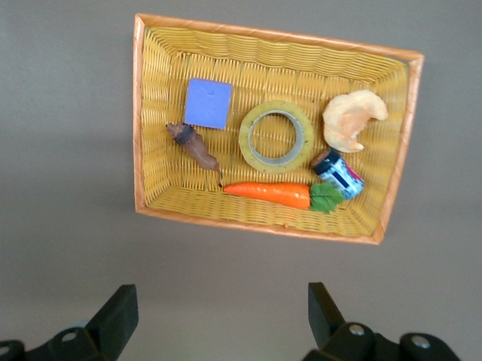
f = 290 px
Prompt: Suppose someone nudged the carrot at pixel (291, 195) closer to the gripper. In the camera's view, would it shift left or right?
1) right
2) left
Response: 2

Prompt: The pale croissant toy lands on which side, left or right, if the image is flipped side-to-side?
1) left
2) right
Response: 1

Prompt: To get the pale croissant toy out of the picture by the shortest sideways route, do I slide it left or right?
1) left
2) right
Response: 2

